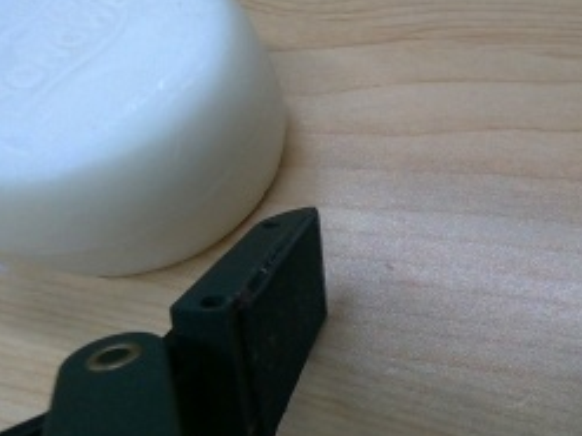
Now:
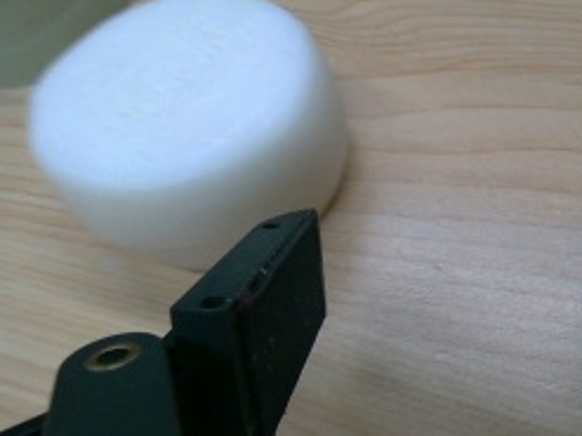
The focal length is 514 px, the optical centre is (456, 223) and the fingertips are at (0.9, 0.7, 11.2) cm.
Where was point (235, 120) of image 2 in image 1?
[132, 96]
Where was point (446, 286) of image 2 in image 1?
[399, 288]
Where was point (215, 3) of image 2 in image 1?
out of view
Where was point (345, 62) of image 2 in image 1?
[286, 31]
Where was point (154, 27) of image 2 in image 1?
out of view
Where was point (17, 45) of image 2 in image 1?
out of view
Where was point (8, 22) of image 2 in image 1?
out of view
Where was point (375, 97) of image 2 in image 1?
[320, 71]
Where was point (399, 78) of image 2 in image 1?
[348, 50]
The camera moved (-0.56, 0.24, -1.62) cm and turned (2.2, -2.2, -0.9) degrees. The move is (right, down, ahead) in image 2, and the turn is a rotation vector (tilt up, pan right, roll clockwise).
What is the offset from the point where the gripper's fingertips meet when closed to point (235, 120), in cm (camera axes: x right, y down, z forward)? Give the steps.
In image 1: (132, 96)
Lens distortion: small
Without the rotation = (132, 96) rotated by (-2.2, 2.2, 0.9) degrees = (163, 115)
Parallax in x = 163 - 235 = -72 px
Pixels from centre = 163 - 456 = -293 px
Depth = (focal length · move right - pixels from centre · move ahead) / parallax = (514 · (-0.56) - (-293) · (-1.62)) / (-72) = (-287.84 - 474.66) / (-72) = -762.5 / (-72) = 10.6 cm
Right of the camera = (x - centre x) · depth / focal length = (235 - 456) · 10.6 / 514 = -4.6 cm
Down from the camera = (y - centre y) · depth / focal length = (120 - 223) · 10.6 / 514 = -2.1 cm
From the fingertips = (right, down, depth) - fingertips = (-4.6, -2.1, 10.6) - (0.9, 0.7, 11.2) = (-5.5, -2.8, -0.6) cm
Would the fingertips close on that exact spot? no
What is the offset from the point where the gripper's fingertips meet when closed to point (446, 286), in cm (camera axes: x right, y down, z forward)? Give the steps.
In image 1: (399, 288)
Lens distortion: small
Without the rotation = (399, 288) rotated by (-2.2, 2.2, 0.9) degrees = (417, 307)
Parallax in x = 417 - 446 = -29 px
Pixels from centre = 417 - 456 = -39 px
Depth = (focal length · move right - pixels from centre · move ahead) / parallax = (514 · (-0.56) - (-39) · (-1.62)) / (-29) = (-287.84 - 63.18) / (-29) = -351.02 / (-29) = 12.1 cm
Right of the camera = (x - centre x) · depth / focal length = (446 - 456) · 12.1 / 514 = -0.2 cm
Down from the camera = (y - centre y) · depth / focal length = (286 - 223) · 12.1 / 514 = 1.5 cm
From the fingertips = (right, down, depth) - fingertips = (-0.2, 1.5, 12.1) - (0.9, 0.7, 11.2) = (-1.1, 0.8, 0.9) cm
Would the fingertips close on that exact spot? maybe
